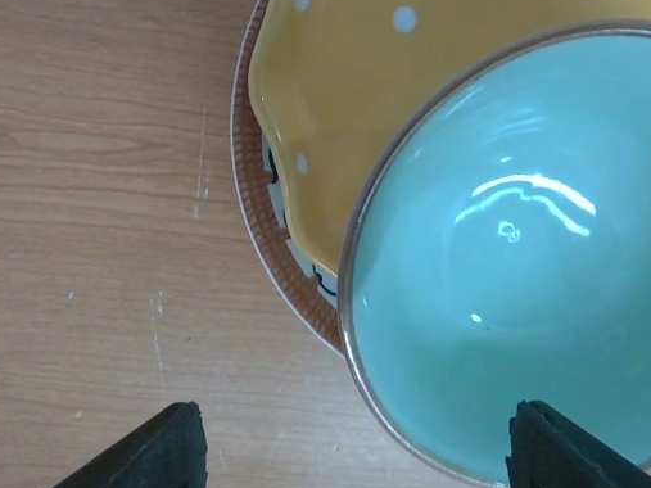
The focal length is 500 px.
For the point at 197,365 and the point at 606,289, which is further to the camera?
the point at 197,365

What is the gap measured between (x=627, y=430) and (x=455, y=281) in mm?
65

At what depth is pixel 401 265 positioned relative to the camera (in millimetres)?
134

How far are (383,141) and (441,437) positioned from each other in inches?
3.69

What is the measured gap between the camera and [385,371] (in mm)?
130

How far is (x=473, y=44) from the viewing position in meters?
0.162

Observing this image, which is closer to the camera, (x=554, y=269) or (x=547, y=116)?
(x=547, y=116)

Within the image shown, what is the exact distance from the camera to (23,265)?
0.222 m

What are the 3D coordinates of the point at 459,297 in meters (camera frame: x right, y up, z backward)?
(0.040, -0.016, -0.147)

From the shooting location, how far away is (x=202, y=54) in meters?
0.214

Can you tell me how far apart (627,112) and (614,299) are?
57 mm

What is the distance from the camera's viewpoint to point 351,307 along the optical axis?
0.393ft

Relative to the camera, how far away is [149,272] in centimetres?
22.5

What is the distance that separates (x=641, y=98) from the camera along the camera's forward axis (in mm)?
117

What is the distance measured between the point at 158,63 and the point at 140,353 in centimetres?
12.7

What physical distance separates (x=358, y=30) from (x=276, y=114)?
38 millimetres

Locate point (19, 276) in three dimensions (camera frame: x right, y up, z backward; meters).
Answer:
(-0.133, -0.014, -0.223)

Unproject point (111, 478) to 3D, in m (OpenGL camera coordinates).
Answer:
(-0.027, -0.030, -0.064)

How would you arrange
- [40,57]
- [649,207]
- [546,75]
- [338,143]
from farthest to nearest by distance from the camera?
[40,57] → [338,143] → [649,207] → [546,75]

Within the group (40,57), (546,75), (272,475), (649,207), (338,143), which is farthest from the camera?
(272,475)

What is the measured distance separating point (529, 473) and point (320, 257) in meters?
0.097

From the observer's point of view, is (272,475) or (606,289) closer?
(606,289)

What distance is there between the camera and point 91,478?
0.065m
